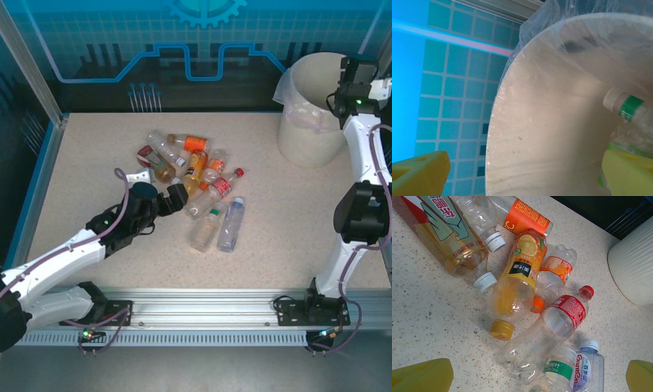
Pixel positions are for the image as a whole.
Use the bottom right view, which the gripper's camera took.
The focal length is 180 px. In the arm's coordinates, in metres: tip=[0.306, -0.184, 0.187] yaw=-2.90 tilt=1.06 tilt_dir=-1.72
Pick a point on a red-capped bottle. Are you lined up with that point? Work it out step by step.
Red-capped bottle: pixel (566, 311)
Where the gripper would land if lowered straight down: (463, 380)
Gap right in the picture ≈ 0.126 m
Gap up in the picture ≈ 0.106 m
Picture right, in the arm's axes = (cos(yaw), sin(yaw)) = (cos(-2.90), sin(-2.90)) = (-0.971, -0.239)
Picture up, in the arm's axes = (-sin(yaw), cos(yaw)) = (0.239, -0.971)
Move = gap right * picture right + gap up * picture up = 0.126 * (-0.971, -0.239) + 0.106 * (0.239, -0.971) = (-0.097, -0.133) m
New position = tip + move = (0.306, -0.184) + (-0.097, -0.133) = (0.209, -0.317) m
Length of the move = sqrt((-0.097)^2 + (-0.133)^2) = 0.165 m
Lined up (within 0.02 m)? 0.165 >= 0.02, so no
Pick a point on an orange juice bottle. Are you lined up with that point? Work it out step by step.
Orange juice bottle: pixel (516, 282)
Where the gripper would land if lowered straight down: (463, 380)
Gap right in the picture ≈ 0.036 m
Gap up in the picture ≈ 0.129 m
Picture right, in the arm's axes = (cos(yaw), sin(yaw)) = (cos(-2.90), sin(-2.90)) = (-0.971, -0.239)
Picture up, in the arm's axes = (-sin(yaw), cos(yaw)) = (0.239, -0.971)
Move = gap right * picture right + gap up * picture up = 0.036 * (-0.971, -0.239) + 0.129 * (0.239, -0.971) = (-0.004, -0.134) m
New position = tip + move = (0.306, -0.184) + (-0.004, -0.134) = (0.302, -0.318) m
Length of the move = sqrt((-0.004)^2 + (-0.134)^2) = 0.134 m
Lined up (within 0.02 m)? 0.134 >= 0.02, so no
